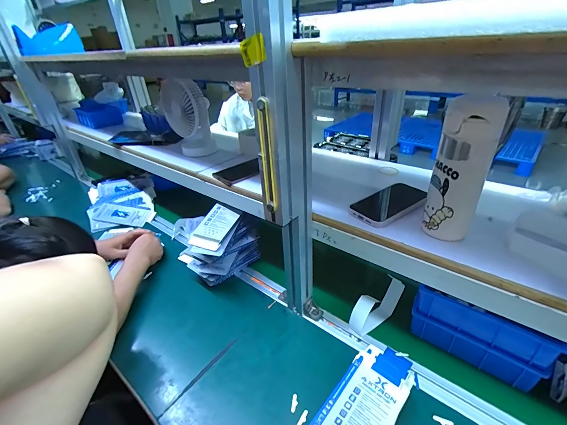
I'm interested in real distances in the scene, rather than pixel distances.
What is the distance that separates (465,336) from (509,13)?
1.540 feet

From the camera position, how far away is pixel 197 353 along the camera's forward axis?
21.57 inches

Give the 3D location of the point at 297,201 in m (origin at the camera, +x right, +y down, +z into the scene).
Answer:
(0.022, -0.017, 0.456)

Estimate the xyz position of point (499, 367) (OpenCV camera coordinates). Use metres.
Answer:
(0.344, 0.246, 0.454)

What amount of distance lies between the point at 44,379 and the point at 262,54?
35.4 cm

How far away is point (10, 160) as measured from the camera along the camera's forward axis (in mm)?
1603

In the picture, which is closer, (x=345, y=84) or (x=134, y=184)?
(x=345, y=84)

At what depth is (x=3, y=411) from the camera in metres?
0.17

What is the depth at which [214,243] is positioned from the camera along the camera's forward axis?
61.6 centimetres

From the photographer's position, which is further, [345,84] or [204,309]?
[204,309]

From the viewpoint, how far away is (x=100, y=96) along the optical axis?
1.23 m

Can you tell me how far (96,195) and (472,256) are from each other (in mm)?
1132

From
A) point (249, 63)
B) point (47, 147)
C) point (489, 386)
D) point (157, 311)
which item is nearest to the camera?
point (249, 63)

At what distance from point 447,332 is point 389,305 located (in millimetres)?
114

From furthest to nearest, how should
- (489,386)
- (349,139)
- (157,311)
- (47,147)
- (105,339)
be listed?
(47,147), (349,139), (157,311), (489,386), (105,339)

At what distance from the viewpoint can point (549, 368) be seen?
417 millimetres

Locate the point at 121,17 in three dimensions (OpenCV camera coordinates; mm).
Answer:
(-644, -777, 1135)

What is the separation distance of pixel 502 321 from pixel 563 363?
0.10m

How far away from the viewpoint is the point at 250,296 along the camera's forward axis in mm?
656

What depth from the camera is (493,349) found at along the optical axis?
1.483ft

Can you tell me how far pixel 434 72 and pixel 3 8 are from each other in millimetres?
1564

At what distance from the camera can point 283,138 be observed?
38.2cm

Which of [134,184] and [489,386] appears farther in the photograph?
[134,184]
